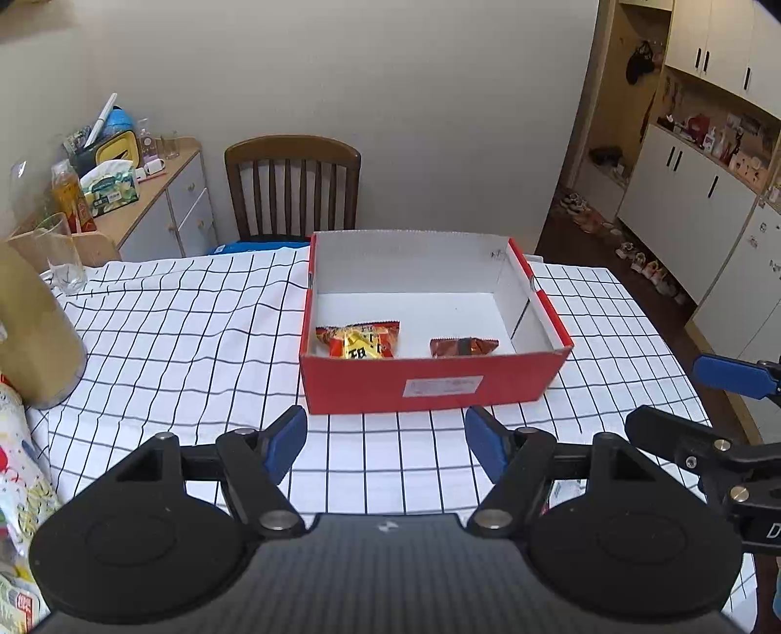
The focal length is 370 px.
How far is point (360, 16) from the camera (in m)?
0.758
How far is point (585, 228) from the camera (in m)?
2.351
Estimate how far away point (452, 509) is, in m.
0.327
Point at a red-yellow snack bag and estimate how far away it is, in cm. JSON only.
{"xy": [356, 340], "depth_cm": 40.7}
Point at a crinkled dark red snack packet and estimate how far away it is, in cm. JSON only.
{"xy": [459, 344], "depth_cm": 41.8}
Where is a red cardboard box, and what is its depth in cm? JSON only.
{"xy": [443, 285], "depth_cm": 54.0}
